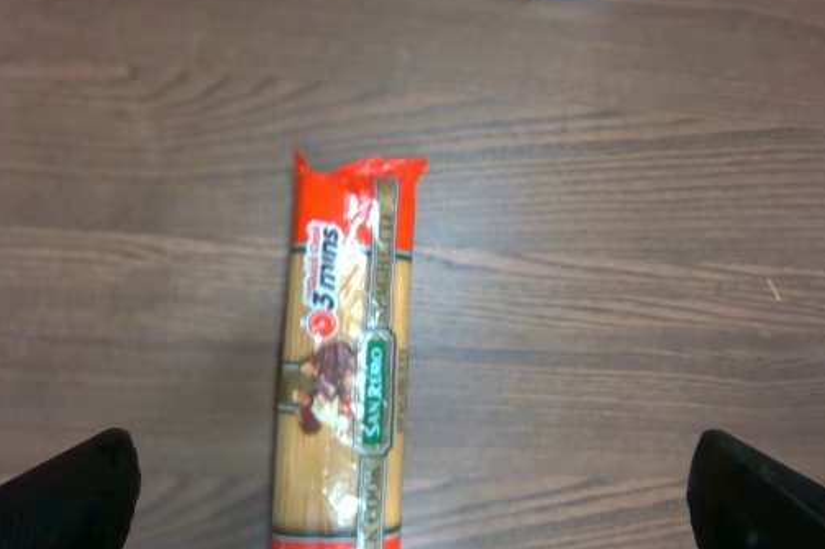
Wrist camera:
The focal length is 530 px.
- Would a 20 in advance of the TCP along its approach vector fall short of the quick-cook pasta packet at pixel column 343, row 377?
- No
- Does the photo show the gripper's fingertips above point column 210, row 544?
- Yes.
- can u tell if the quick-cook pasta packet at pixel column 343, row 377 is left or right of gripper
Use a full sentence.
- In this image, the quick-cook pasta packet at pixel column 343, row 377 sits on the gripper's left.
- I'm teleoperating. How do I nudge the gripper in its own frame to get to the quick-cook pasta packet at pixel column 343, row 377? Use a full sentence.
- Using the gripper's own axes, the move from the fingertips to the quick-cook pasta packet at pixel column 343, row 377 is 1.5 in left, 5.4 in down and 8.0 in forward.
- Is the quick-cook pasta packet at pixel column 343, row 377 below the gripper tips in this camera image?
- No.
